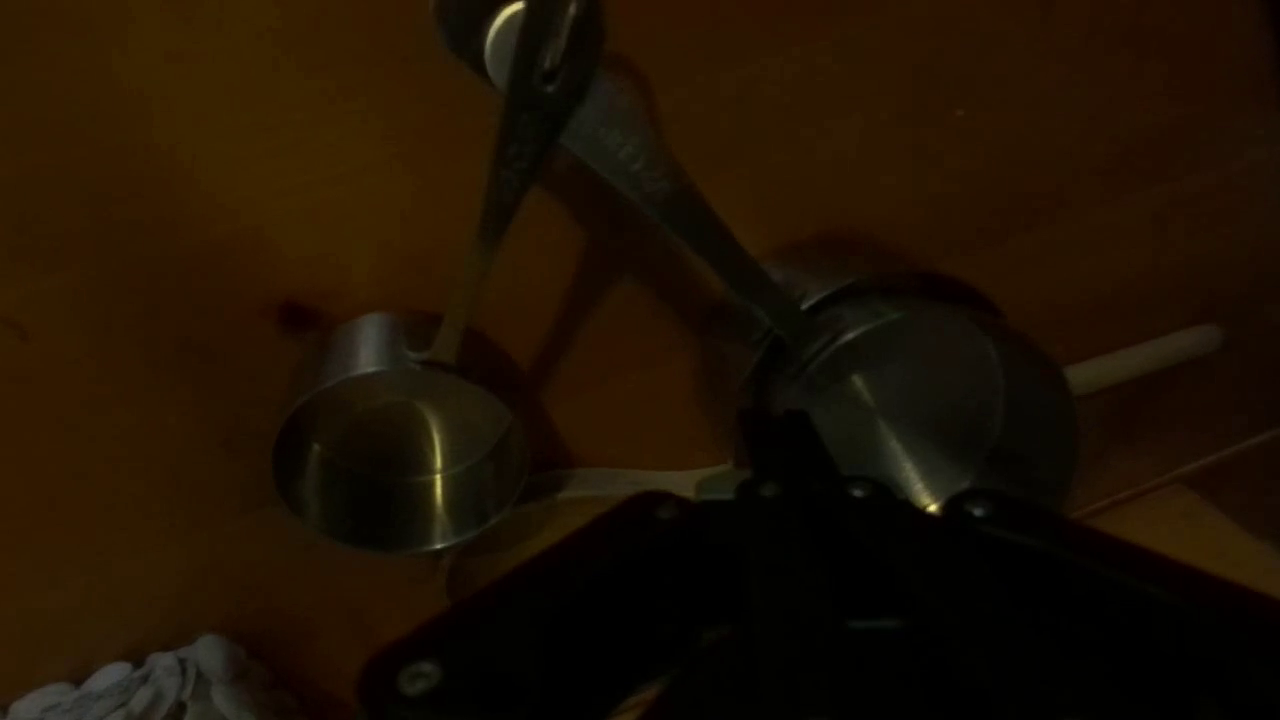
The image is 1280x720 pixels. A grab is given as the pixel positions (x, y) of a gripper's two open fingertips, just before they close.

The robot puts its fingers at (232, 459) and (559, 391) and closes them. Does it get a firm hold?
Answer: Yes

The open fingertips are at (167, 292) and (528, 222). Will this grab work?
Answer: No

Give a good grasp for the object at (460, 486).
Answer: [[228, 433], [550, 370]]

